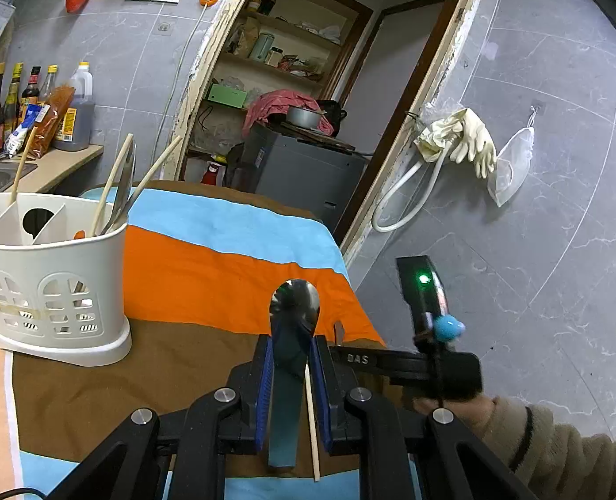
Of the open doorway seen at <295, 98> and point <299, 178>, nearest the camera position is point <299, 178>.
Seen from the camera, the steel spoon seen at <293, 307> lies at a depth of 12.0 centimeters.
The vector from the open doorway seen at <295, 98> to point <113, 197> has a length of 155.2 centimeters.
